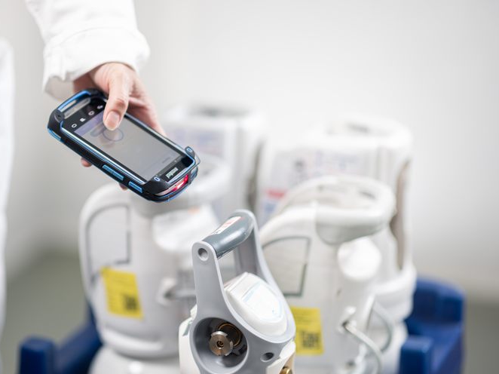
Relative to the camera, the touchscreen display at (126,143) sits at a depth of 81.8 cm.
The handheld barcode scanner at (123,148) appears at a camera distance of 81.1 cm.
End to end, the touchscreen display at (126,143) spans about 10.8 cm.
